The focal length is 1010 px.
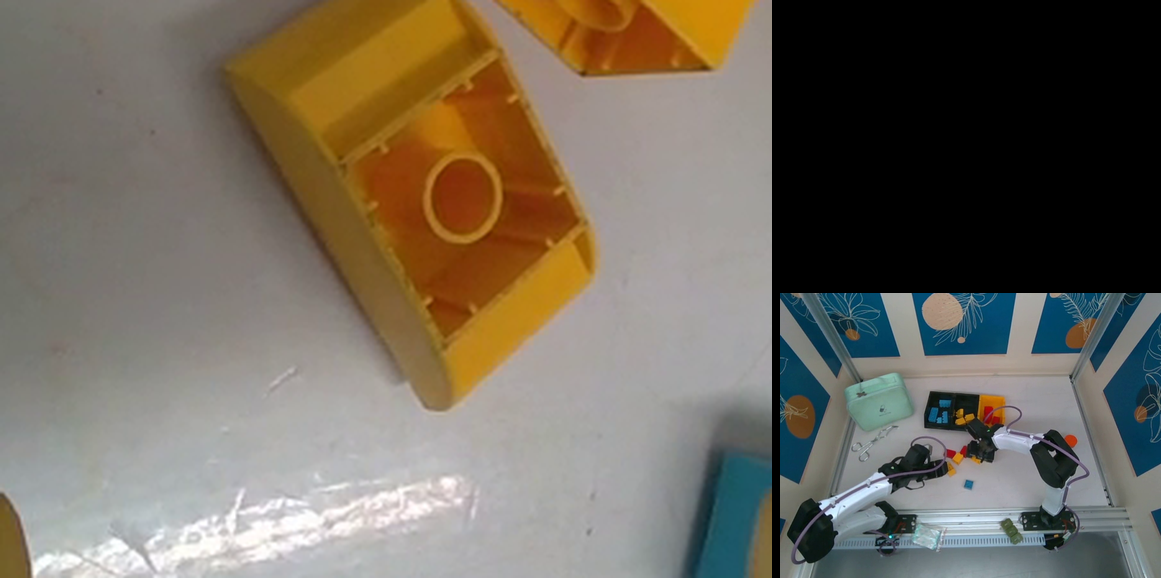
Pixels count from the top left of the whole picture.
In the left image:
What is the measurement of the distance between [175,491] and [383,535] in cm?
3.7

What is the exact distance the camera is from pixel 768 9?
19.8 centimetres

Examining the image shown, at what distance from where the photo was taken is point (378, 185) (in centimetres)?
14.1

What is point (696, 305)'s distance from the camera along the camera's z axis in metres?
0.199

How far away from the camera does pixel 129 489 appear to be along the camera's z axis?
0.148m

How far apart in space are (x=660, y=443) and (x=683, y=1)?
0.090 meters

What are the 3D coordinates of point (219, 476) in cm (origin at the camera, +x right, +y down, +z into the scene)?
(-2.5, 2.8, 15.4)

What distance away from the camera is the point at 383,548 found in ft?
0.561

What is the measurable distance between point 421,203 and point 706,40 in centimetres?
5.1

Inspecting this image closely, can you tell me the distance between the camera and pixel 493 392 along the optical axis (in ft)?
0.582

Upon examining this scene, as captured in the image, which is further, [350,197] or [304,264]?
[304,264]

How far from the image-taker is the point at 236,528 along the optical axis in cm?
15.7

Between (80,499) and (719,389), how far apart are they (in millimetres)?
125

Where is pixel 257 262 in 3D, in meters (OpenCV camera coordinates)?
(-0.019, -0.004, 0.152)

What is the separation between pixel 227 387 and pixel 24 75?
54 mm

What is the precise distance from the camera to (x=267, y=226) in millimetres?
152

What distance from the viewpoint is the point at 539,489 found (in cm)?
18.6

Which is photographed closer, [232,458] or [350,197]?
[350,197]

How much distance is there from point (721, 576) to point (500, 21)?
113mm

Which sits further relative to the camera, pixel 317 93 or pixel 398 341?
pixel 398 341

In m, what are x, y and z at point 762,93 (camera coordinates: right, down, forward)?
(0.076, -0.039, 0.200)
